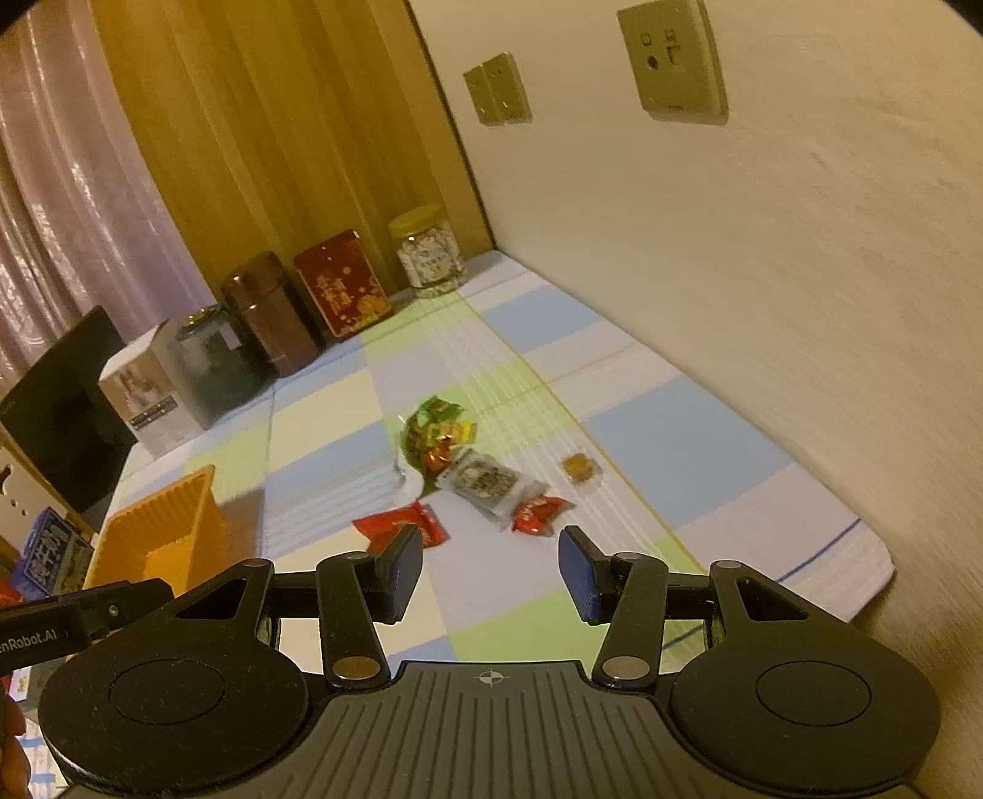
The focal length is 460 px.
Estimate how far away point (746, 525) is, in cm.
28.9
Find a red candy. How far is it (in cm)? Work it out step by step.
Pixel: (534, 517)
Edge pixels: (539, 535), (546, 496)
Apparent span = sqrt((546 - 539)^2 + (535 - 496)^2) = 40 px
Actual span: about 3.1 cm
Distance from the camera = focal length * actual span / apparent span = 460 * 3.1 / 40 = 35.6 cm
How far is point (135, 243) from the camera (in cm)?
118.0
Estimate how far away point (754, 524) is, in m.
0.286
